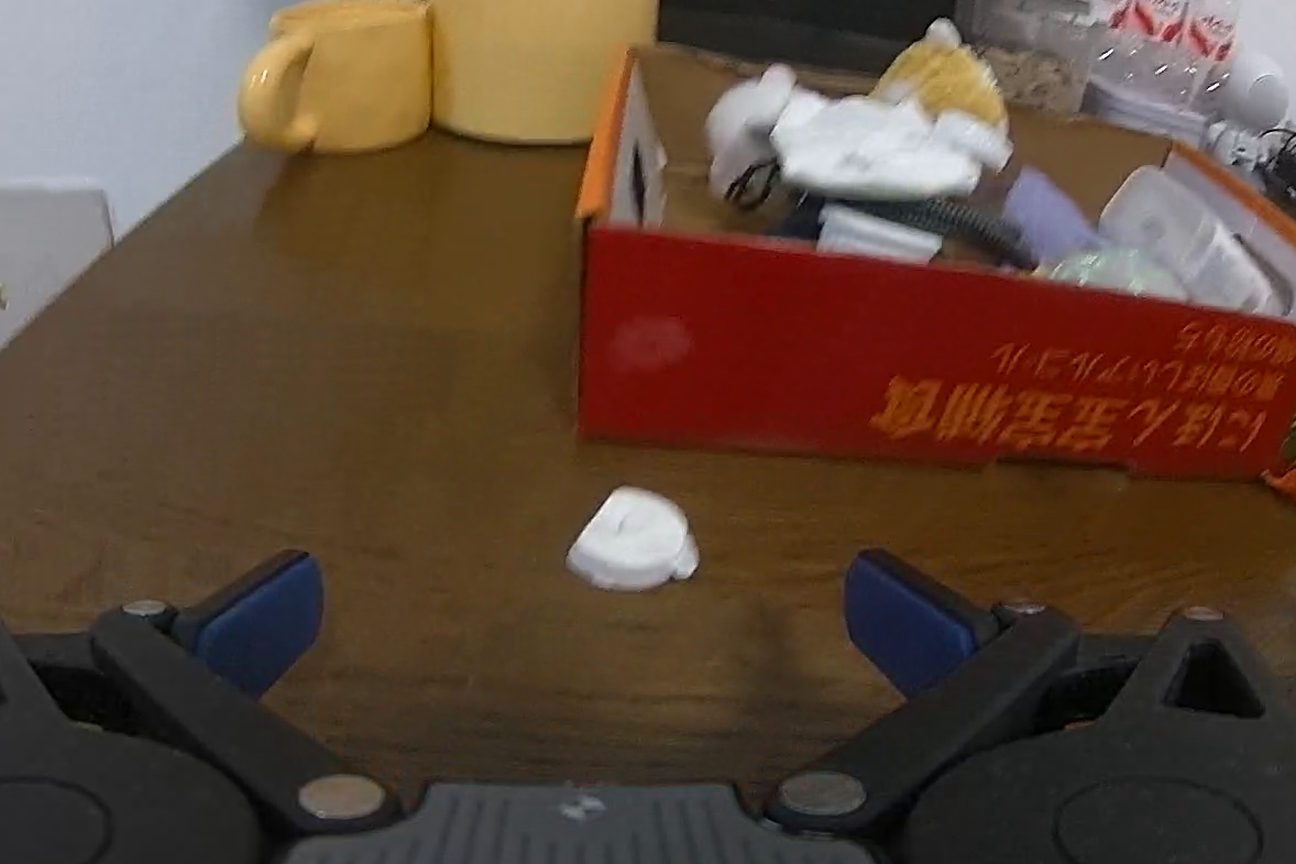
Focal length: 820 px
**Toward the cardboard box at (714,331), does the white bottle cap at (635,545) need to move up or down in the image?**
up

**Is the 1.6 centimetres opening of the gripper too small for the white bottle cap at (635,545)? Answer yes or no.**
Yes.

